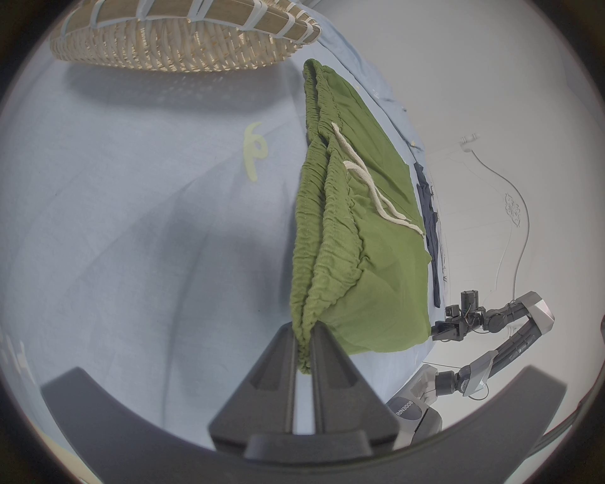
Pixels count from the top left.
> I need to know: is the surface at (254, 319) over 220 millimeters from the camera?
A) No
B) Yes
A)
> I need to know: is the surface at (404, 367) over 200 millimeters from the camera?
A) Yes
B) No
A)
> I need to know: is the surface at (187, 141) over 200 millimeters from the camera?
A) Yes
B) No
B)
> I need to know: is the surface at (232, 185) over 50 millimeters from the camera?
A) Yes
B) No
A)
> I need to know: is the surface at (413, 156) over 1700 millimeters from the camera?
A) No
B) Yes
A)
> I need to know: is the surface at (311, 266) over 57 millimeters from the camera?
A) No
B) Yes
B)
